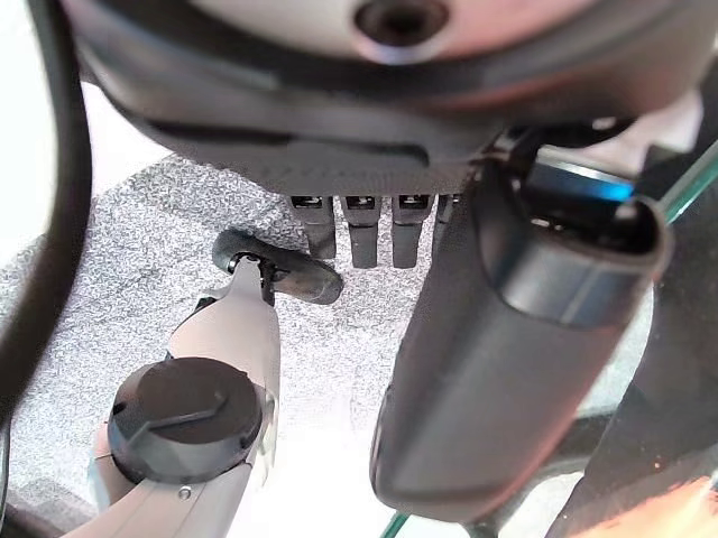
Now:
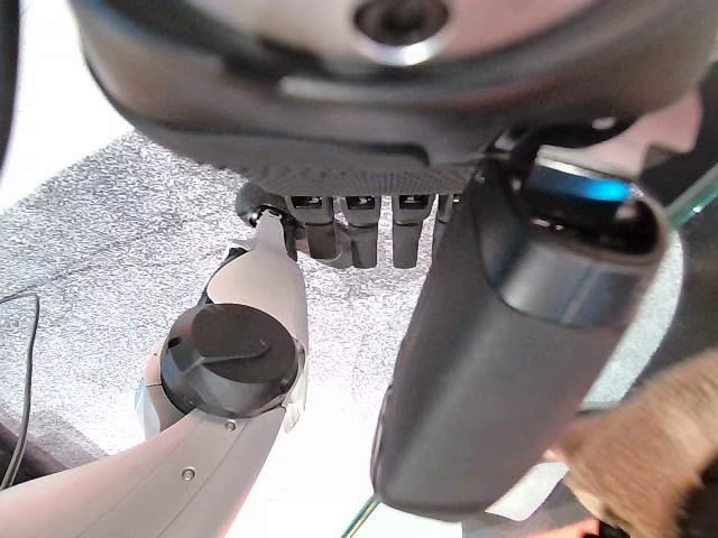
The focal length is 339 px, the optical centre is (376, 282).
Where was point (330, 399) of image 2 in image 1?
[330, 435]
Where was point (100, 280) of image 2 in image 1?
[84, 342]
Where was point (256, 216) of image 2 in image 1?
[233, 264]
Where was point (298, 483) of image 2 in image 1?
[308, 525]
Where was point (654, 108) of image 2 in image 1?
on the gripper
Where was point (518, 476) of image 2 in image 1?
on the gripper
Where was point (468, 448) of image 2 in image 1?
on the gripper
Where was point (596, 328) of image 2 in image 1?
on the gripper
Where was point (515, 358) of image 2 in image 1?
on the gripper
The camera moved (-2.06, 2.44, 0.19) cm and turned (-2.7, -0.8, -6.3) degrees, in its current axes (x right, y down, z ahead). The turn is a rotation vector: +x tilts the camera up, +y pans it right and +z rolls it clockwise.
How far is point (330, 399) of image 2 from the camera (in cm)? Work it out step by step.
Same point in image 1: (330, 435)
Lens distortion: small
Corrected for the turn = (330, 435) rotated by (2.7, 0.8, 6.3) degrees = (320, 410)
Disparity in y = 410 - 399 = 11 px
Pixels from centre = 410 - 282 = 128 px
Depth = (focal length * move down - pixels from centre * move ahead) / disparity = (339 * 2.44 - 128 * 0.19) / 11 = (827.16 - 24.32) / 11 = 802.84 / 11 = 73.0 cm
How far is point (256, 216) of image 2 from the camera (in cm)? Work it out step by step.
Same point in image 1: (233, 264)
Lens distortion: small
Corrected for the turn = (233, 264) rotated by (2.7, 0.8, 6.3) degrees = (242, 233)
Disparity in y = 233 - 216 = 17 px
Pixels from centre = 233 - 282 = -49 px
Depth = (focal length * move down - pixels from centre * move ahead) / disparity = (339 * 2.44 - (-49) * 0.19) / 17 = (827.16 - (-9.31)) / 17 = 836.47 / 17 = 49.2 cm
